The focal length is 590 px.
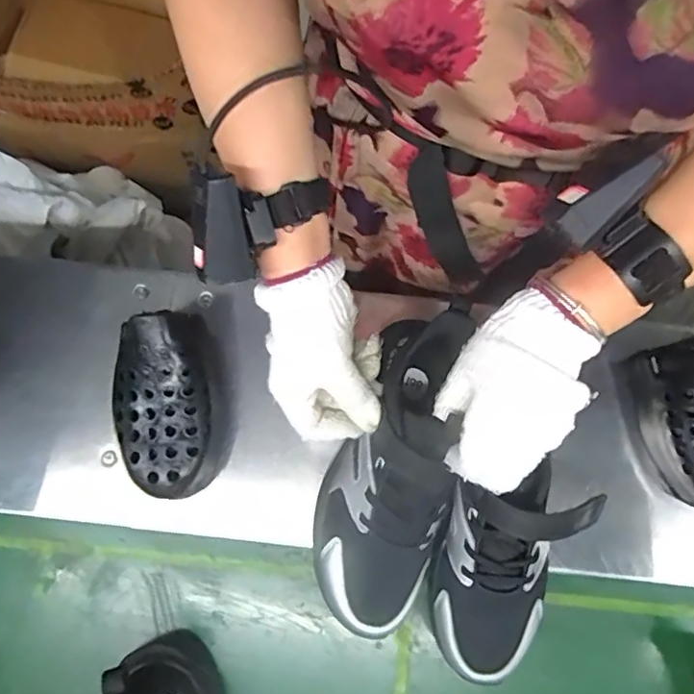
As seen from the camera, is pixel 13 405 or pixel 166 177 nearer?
pixel 13 405

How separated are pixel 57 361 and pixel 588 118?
485mm

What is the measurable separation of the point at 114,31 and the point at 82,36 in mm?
64

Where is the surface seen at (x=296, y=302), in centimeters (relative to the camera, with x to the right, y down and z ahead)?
(-3.4, -3.0, 40.5)

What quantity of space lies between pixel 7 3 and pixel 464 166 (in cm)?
101.9

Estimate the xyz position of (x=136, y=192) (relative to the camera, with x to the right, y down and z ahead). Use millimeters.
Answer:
(-384, -281, 1088)

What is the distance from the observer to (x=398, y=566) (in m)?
0.45

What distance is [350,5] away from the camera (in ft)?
0.86

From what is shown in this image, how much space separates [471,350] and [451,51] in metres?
0.18

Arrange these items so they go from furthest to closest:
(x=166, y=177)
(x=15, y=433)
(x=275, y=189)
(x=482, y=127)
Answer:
(x=166, y=177) → (x=15, y=433) → (x=275, y=189) → (x=482, y=127)

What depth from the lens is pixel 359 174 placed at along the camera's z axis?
1.684ft

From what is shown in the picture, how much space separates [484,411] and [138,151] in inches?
40.03

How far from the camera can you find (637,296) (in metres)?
0.36

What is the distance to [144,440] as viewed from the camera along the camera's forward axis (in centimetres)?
46.5

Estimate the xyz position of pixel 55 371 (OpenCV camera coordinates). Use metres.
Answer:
(-0.269, 0.023, 0.549)

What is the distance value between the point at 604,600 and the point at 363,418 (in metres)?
0.31

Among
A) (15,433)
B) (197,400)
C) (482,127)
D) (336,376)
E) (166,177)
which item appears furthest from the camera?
(166,177)

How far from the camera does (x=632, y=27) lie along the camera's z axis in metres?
0.23

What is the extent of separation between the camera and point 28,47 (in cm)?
103.7

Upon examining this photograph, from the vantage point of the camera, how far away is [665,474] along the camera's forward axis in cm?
52.7

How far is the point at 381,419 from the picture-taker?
1.447 feet

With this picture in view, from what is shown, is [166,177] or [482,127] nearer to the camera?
[482,127]

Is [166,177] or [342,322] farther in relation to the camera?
[166,177]
